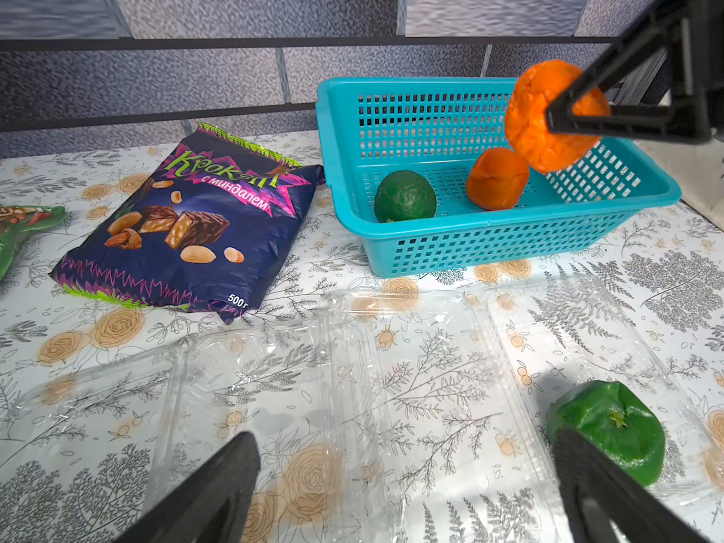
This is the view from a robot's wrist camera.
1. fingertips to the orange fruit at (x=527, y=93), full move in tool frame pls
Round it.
right: 3 inches, up: 4 inches, forward: 6 inches
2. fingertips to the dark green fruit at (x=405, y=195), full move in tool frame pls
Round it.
right: 0 inches, up: 0 inches, forward: 10 inches
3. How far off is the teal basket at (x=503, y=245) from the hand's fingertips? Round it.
10 inches
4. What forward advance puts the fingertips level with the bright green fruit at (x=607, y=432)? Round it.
3 inches
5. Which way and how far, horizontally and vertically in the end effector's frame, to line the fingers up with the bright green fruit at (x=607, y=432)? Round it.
right: 5 inches, down: 4 inches
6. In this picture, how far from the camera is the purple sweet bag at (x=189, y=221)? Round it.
11 inches
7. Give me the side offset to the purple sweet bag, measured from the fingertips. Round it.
left: 8 inches
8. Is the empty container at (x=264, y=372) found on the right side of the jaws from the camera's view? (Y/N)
N
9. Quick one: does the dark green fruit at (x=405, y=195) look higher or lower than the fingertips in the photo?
higher
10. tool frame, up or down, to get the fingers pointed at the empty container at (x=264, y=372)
down
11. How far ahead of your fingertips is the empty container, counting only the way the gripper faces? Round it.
5 inches
